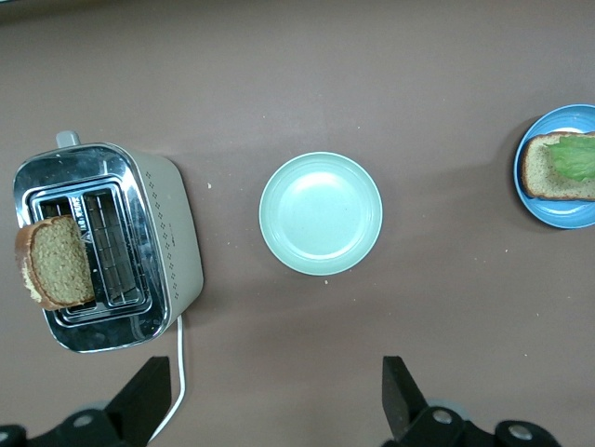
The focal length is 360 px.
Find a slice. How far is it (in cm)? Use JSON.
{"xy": [52, 261], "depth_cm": 40.1}
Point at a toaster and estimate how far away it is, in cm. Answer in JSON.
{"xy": [125, 197], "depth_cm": 41.7}
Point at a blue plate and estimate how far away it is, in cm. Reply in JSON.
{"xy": [569, 214], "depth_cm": 59.7}
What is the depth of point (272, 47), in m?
0.58
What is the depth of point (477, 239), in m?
0.61
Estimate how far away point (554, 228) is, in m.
0.61
